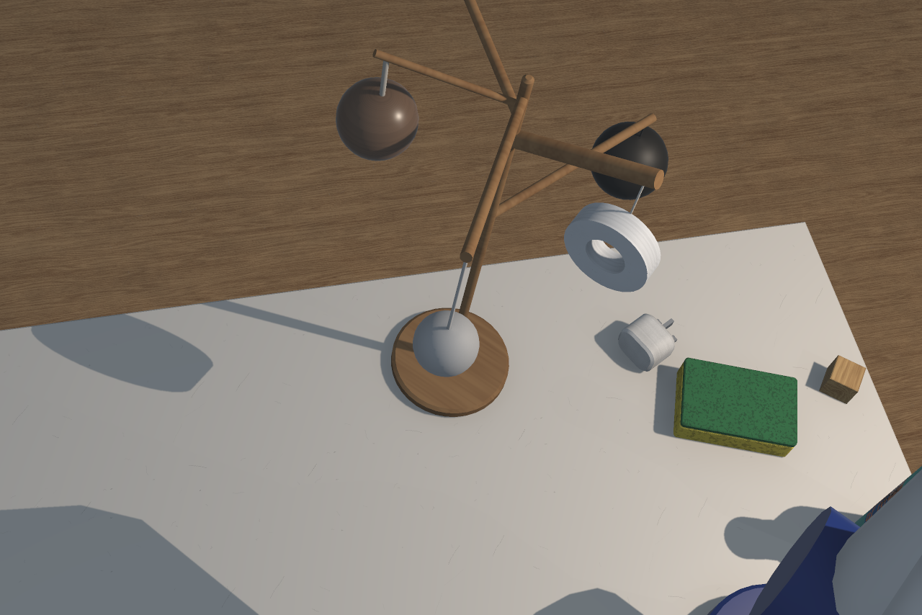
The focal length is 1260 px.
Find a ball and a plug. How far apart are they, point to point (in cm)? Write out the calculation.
Ball: at (446, 343), depth ≈ 78.8 cm
Plug: at (647, 341), depth ≈ 118.9 cm
Gap across the image ≈ 18.5 cm
Depth gap = 118.9 − 78.8 = 40.1 cm
Straight-line distance = √(gap across the image² + depth gap²) = √(18.5² + 40.1²) = 44.2 cm
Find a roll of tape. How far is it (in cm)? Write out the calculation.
Location: (619, 235)
Edge pixels: (574, 218), (650, 275)
Span in pixels = √((650 − 574)² + (275 − 218)²) = 95 px
True span ≈ 6.6 cm
Distance = focal length × true span / span in pixels = 1260 × 6.6 / 95 = 87.5 cm
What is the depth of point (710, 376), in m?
1.189
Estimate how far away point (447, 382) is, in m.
1.168
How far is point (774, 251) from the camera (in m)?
1.307
